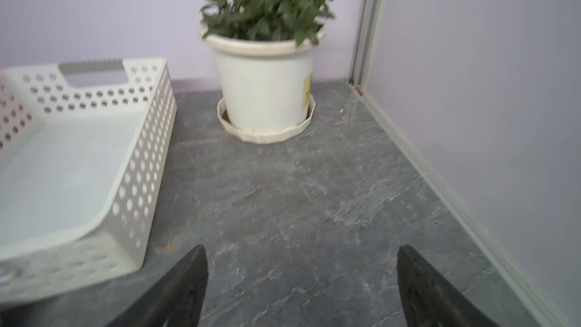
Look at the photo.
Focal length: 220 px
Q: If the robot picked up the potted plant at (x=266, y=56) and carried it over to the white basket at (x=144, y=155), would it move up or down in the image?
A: down
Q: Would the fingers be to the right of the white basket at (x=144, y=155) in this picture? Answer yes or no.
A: yes
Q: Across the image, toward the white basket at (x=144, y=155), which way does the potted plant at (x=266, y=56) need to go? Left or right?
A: left
